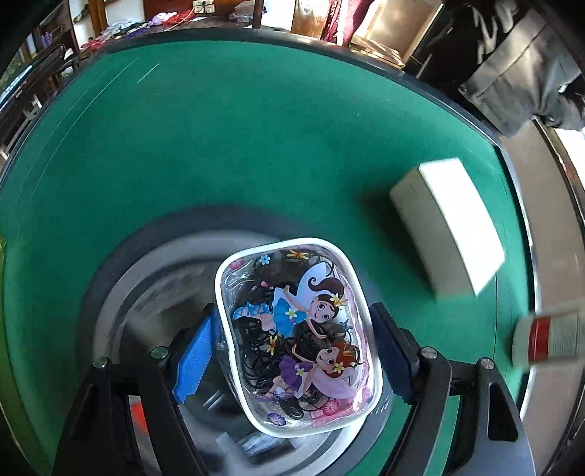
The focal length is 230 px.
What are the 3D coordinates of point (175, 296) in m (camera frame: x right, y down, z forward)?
(-0.073, 0.036, 0.125)

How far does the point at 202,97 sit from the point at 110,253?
0.17 m

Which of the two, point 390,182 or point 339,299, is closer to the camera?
point 339,299

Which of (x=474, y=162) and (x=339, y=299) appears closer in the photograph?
(x=339, y=299)

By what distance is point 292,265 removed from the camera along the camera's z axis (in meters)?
0.11

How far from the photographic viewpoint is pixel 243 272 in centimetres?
10.7

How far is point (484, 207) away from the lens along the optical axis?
144 millimetres

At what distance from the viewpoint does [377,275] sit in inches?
6.09

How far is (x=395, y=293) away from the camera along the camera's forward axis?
15.2 centimetres

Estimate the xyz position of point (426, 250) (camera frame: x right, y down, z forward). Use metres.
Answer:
(0.107, 0.009, 0.159)

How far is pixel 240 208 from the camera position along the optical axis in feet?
0.50

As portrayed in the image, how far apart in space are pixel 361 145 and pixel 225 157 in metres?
0.12

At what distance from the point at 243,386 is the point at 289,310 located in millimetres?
42

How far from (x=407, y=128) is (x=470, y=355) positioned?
255 millimetres

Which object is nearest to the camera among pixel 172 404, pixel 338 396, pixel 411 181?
pixel 172 404

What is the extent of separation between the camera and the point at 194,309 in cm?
12.5

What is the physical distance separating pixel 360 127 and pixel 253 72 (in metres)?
0.14

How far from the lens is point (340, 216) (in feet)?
0.54

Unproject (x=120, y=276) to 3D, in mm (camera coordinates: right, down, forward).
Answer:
(-117, 24, 121)

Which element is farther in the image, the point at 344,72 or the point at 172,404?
the point at 344,72

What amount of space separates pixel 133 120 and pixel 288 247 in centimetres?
20.8

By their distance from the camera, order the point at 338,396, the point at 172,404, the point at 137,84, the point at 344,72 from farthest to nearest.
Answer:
the point at 344,72
the point at 137,84
the point at 338,396
the point at 172,404

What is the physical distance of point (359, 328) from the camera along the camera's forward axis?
0.306ft
